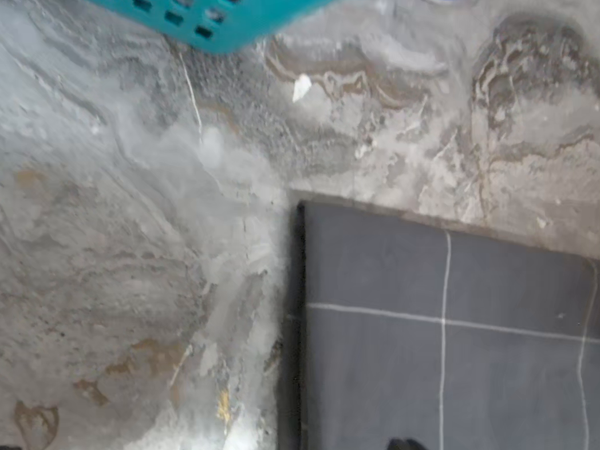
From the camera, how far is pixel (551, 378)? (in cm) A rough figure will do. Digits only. 23
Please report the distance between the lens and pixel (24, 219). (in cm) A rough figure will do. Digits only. 11
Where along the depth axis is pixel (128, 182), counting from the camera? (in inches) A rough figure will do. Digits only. 5
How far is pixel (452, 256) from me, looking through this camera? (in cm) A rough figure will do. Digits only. 20
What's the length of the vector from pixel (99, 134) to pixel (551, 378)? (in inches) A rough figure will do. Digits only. 9
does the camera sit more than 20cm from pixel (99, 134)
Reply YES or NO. NO.
